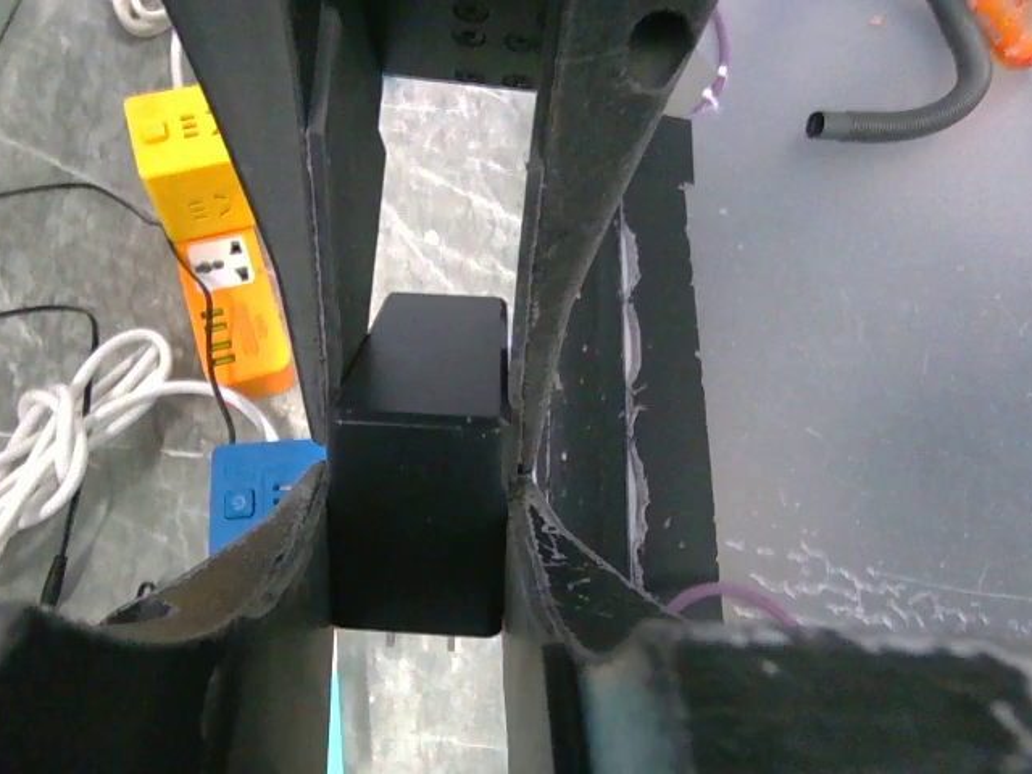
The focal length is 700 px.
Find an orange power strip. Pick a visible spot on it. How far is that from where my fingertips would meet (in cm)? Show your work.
Where the fingertips would meet: at (430, 473), depth ~ 14.9 cm
Orange power strip: at (183, 160), depth ~ 37.2 cm
Forward = object depth - fingertip depth = 37.2 - 14.9 = 22.3 cm
Right of the fingertips ~ -14.3 cm
Down from the fingertips ~ -14.2 cm
Distance = sqrt(forward**2 + right**2 + down**2) = sqrt(22.3**2 + (-14.3)**2 + (-14.2)**2) = 30.1 cm
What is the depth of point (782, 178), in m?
0.554
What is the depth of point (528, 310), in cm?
11.0
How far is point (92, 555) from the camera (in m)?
0.376
